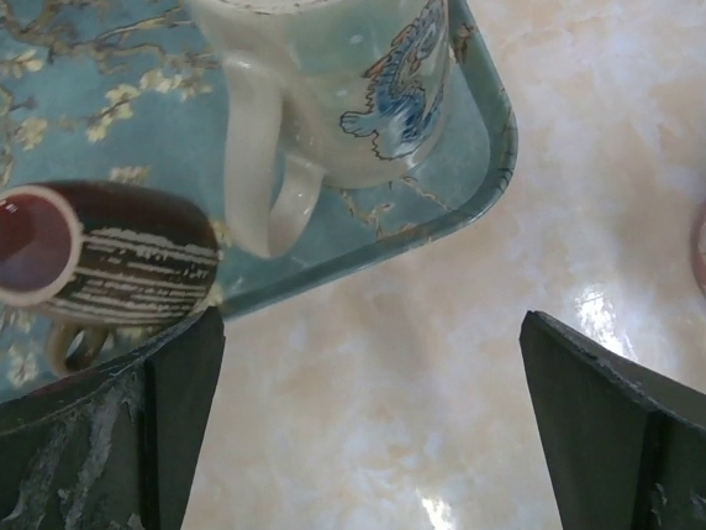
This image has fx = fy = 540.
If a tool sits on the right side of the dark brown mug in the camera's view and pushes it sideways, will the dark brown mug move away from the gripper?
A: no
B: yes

B

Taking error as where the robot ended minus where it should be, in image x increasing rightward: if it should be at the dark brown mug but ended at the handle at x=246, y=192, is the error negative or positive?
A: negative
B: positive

B

